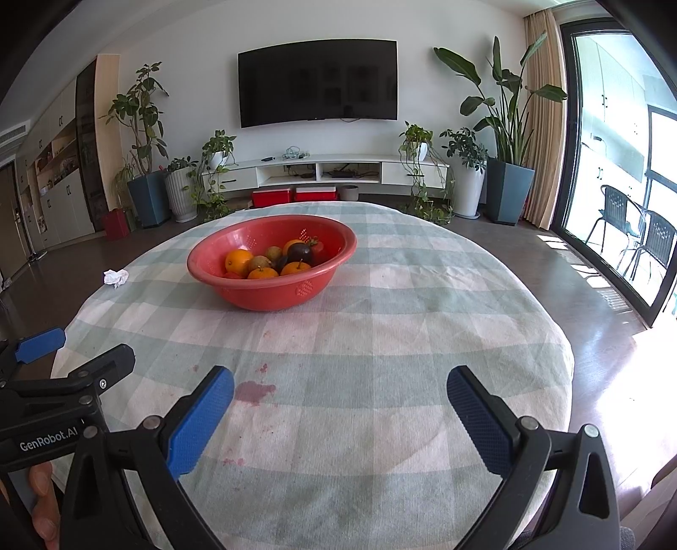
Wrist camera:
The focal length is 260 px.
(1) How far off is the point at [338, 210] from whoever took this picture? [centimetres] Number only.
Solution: 54.9
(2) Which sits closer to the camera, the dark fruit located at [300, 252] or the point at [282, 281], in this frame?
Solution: point at [282, 281]
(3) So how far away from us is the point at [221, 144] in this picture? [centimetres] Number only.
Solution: 178.4
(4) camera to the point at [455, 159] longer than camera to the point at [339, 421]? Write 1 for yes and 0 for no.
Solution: 1
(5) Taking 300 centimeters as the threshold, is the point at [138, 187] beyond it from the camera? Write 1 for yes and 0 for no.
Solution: 0
